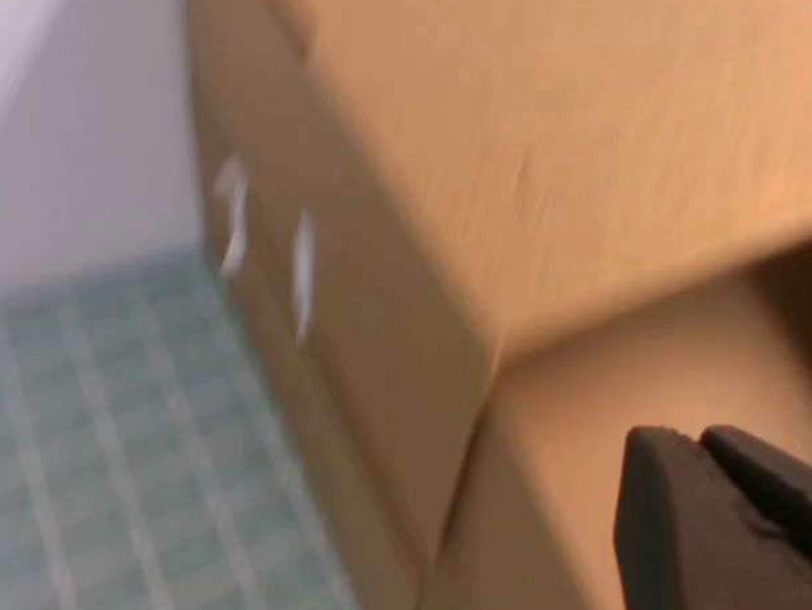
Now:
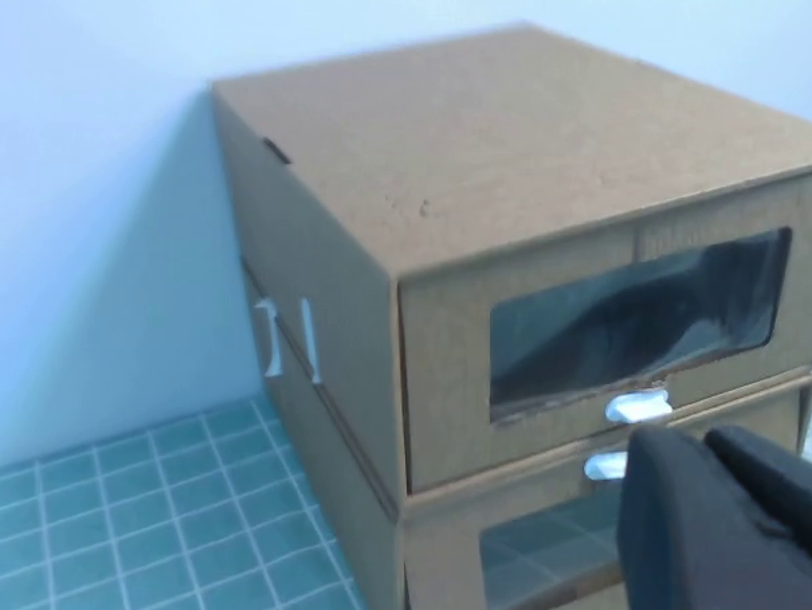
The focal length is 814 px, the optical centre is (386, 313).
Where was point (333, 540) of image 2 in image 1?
[300, 462]
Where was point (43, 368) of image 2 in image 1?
out of view
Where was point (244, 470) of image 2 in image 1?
[188, 367]
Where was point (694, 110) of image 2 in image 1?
out of view
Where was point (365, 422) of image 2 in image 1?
[385, 437]
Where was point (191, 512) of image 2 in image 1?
[128, 422]
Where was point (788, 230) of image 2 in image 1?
out of view
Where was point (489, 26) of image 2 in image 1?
out of view
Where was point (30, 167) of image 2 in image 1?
out of view
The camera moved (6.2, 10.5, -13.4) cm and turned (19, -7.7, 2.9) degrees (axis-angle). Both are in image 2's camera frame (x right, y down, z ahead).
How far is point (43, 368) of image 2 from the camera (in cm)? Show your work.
Match in image 1: out of view, so can't triangulate
Estimated depth ≈ 70.9 cm
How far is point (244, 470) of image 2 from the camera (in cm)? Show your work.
Match in image 1: (188, 367)
Lens distortion: small
With the camera's turn undone = (188, 367) rotated by (-19, 7.7, -2.9) degrees = (301, 659)
Disparity in y = 659 − 470 = 189 px
Pixels from centre = 659 − 313 = 346 px
Depth = (focal length × move down − pixels from centre × move ahead) ÷ disparity = (814 × 10.5 − 346 × (-13.4)) ÷ 189 = (8547 − (-4636.4)) ÷ 189 = 13183.4 ÷ 189 = 69.8 cm
